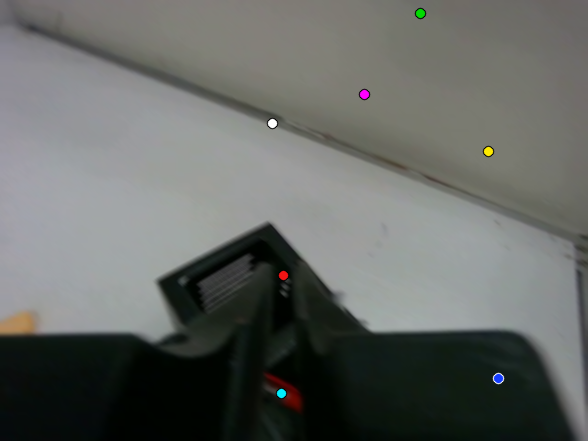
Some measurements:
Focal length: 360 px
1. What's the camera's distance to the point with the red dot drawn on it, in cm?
approx. 29 cm
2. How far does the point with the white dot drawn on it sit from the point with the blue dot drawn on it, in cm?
approx. 61 cm
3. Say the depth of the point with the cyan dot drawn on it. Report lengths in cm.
approx. 23 cm
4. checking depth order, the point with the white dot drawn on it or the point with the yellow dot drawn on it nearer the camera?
the point with the yellow dot drawn on it
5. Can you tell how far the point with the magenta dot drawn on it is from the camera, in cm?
approx. 54 cm
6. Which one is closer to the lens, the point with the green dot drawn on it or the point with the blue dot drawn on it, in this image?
the point with the blue dot drawn on it
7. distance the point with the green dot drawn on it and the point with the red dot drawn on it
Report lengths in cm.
approx. 37 cm
